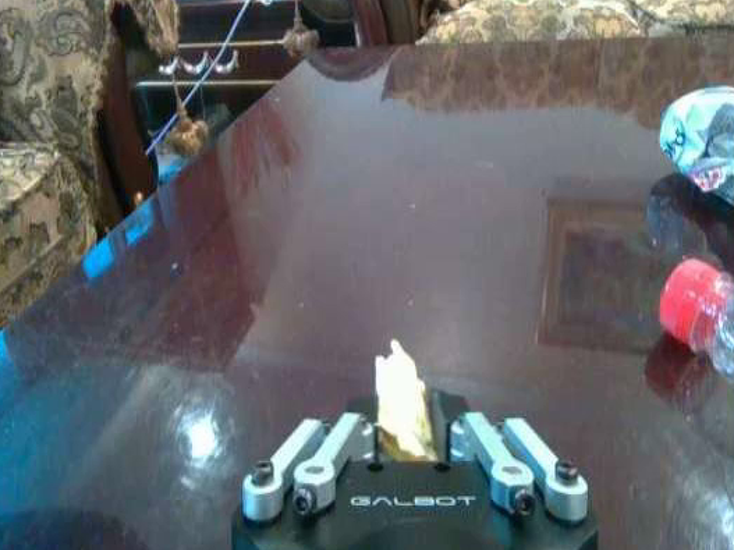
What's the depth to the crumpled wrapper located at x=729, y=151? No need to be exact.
0.30 m
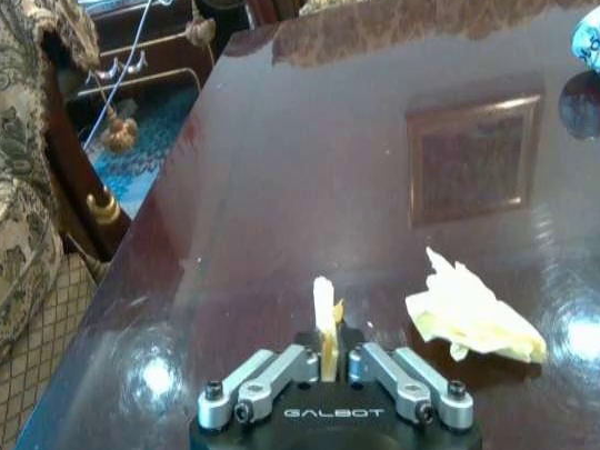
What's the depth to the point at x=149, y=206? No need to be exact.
0.35 m
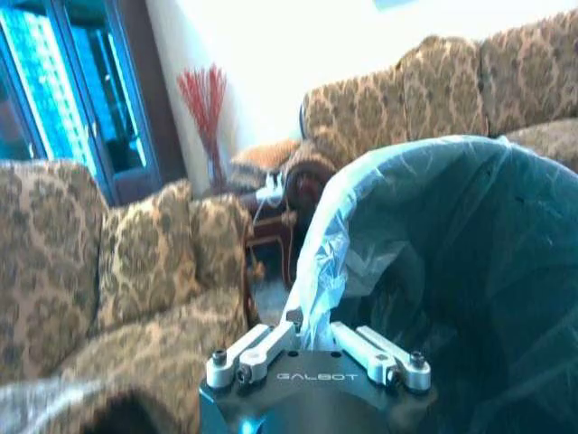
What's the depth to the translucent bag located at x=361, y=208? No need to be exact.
0.21 m
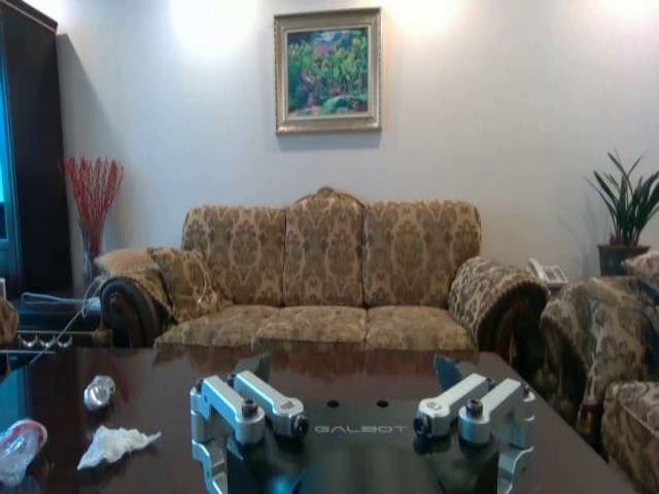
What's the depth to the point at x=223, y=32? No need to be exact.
2.50 m
